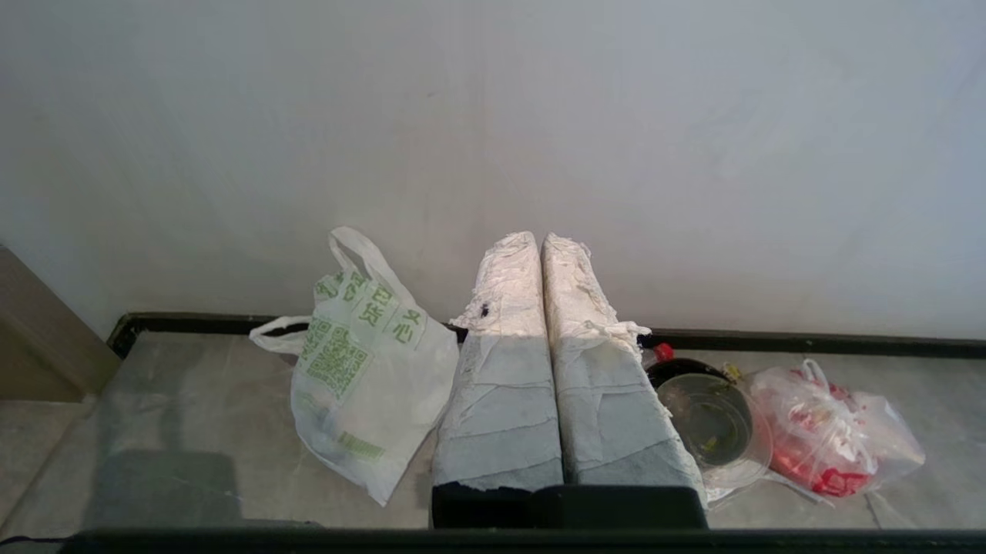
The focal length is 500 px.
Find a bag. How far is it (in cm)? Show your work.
Pixel: (847, 447)
Opposite edges: (821, 370), (857, 492)
Span in the image = √((857 − 821)² + (492 − 370)²) = 127 px
Actual span ≈ 17.3 cm
Depth = focal length × actual span ÷ span in the image = 500 × 17.3 ÷ 127 = 68.1 cm
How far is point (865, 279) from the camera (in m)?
0.762
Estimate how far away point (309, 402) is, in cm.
66.8
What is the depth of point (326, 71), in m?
0.542
